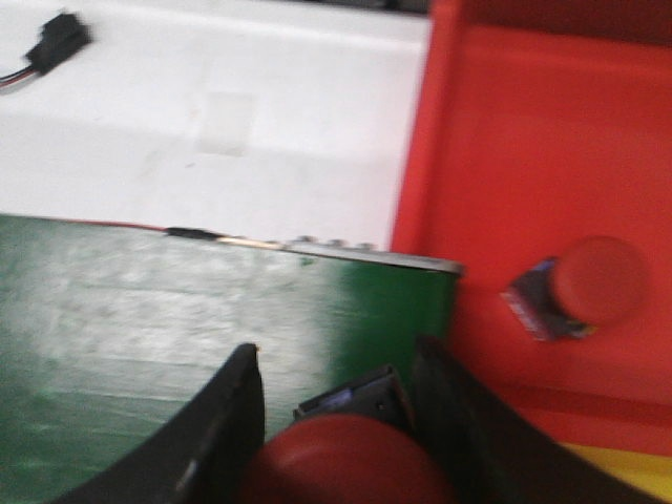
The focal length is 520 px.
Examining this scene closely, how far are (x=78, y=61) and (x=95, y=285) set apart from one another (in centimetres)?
18.4

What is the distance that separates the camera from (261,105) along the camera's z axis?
0.32 meters

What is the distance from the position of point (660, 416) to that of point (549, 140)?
15.8 centimetres

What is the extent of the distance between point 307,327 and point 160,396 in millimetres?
67

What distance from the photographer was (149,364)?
0.22 meters

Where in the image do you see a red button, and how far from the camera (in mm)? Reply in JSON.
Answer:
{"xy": [342, 462], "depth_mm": 84}

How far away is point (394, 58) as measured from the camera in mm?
327

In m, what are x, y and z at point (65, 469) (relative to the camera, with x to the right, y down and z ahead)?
(-0.108, 0.093, 0.212)

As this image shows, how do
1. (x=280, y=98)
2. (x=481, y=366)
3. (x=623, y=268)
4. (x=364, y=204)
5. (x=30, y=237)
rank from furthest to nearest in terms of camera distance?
(x=280, y=98) > (x=364, y=204) > (x=481, y=366) > (x=30, y=237) > (x=623, y=268)

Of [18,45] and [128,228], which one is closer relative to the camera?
[128,228]

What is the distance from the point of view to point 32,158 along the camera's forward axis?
316mm

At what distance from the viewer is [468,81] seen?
32.0 centimetres

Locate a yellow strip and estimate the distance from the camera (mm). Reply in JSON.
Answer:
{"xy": [618, 462], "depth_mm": 253}

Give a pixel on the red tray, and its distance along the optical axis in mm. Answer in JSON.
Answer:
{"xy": [504, 158], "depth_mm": 308}

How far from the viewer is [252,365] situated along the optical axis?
103mm

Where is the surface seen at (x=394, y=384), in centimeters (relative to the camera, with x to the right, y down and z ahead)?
(1.4, 3.3, 11.8)

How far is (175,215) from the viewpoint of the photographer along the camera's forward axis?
0.30m

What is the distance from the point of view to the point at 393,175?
30.6cm

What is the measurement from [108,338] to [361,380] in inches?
5.67

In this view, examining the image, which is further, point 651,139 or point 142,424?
point 651,139
